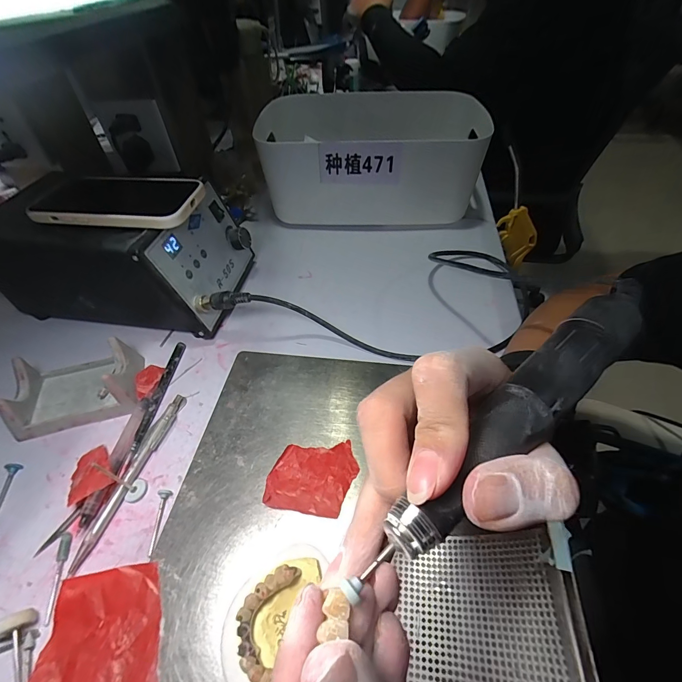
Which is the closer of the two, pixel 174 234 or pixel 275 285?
pixel 174 234

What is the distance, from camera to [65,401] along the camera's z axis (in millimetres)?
323

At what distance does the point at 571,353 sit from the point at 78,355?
43.1 cm

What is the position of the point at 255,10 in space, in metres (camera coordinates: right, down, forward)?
(-0.133, -0.514, 0.557)

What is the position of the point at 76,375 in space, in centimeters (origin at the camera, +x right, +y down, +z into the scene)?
(-25.3, 3.3, 34.1)

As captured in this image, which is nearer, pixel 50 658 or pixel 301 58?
pixel 50 658

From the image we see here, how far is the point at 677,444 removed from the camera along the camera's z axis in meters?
0.474

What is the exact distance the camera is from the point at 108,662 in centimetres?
20.9

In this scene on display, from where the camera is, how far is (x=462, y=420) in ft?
0.403

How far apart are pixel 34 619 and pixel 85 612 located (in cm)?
3.2

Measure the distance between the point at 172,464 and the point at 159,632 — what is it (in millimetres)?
109

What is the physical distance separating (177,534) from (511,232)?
540mm

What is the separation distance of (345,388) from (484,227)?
0.338m

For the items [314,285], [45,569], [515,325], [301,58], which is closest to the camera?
[45,569]

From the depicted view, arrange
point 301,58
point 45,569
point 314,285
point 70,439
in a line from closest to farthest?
point 45,569 < point 70,439 < point 314,285 < point 301,58

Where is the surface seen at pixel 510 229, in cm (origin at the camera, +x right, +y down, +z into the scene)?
(24.6, -16.2, 51.9)

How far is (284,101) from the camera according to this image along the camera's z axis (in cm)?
53.5

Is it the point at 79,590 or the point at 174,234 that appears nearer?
the point at 79,590

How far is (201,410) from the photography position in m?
0.322

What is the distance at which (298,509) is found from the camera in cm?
26.1

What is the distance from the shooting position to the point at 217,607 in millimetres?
225

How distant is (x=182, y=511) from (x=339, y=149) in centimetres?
40.3

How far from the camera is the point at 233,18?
0.433 metres
